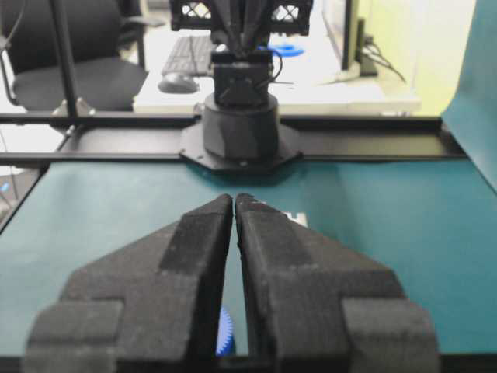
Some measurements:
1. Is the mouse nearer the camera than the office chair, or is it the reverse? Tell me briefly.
The mouse.
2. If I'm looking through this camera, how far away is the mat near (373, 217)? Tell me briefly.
Roughly 23.5 in from the viewpoint.
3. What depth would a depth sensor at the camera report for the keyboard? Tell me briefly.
49.4 in.
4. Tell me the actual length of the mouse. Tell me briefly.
Estimated 2.9 in.
